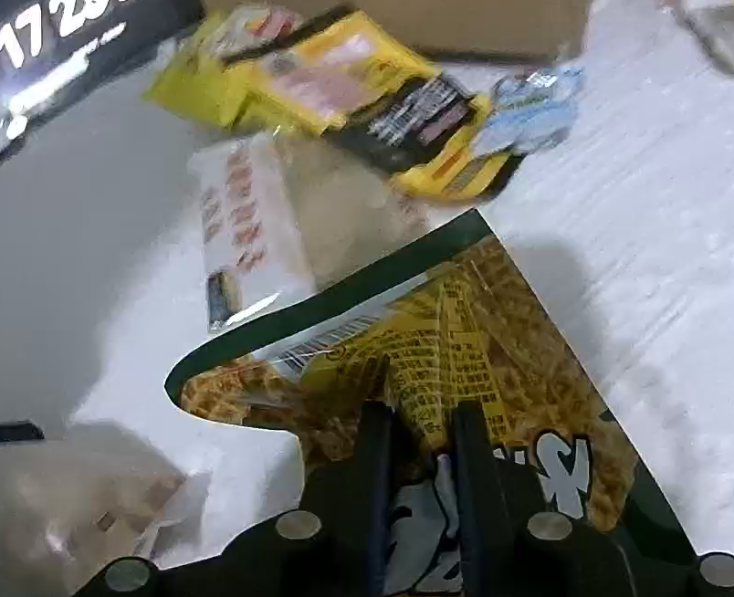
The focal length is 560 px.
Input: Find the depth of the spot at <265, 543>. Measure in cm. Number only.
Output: 7.6
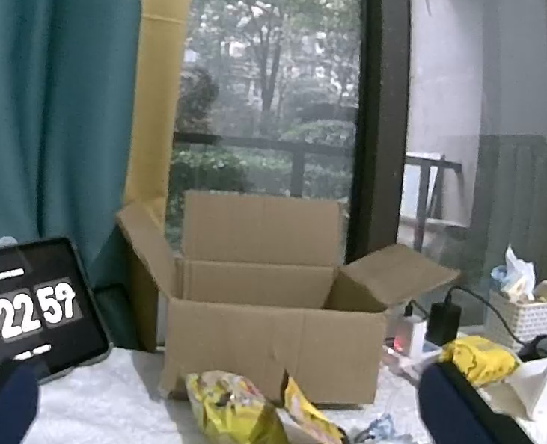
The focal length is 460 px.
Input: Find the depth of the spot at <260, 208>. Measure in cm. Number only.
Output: 74.9
